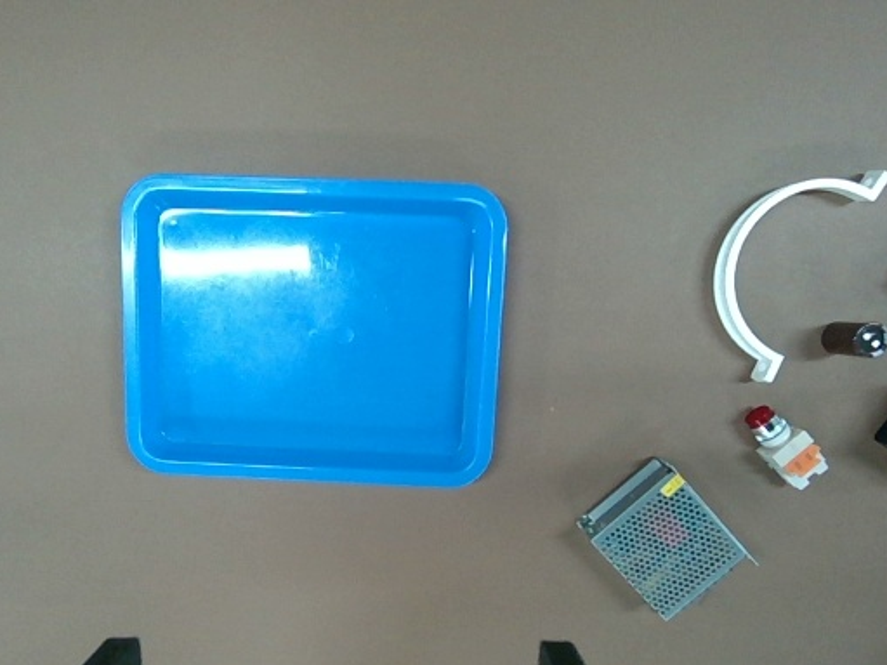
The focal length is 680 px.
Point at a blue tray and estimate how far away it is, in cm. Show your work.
Position in the image: (137, 330)
Edges: (124, 323), (501, 337)
Apparent size = √((501 − 124)² + (337 − 323)²) = 377 px
Physical size ≈ 33.4 cm
Distance from the camera = focal length × physical size / apparent size = 680 × 33.4 / 377 = 60.2 cm
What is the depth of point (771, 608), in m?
0.66
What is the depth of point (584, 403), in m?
0.63
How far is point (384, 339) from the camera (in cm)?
62.1
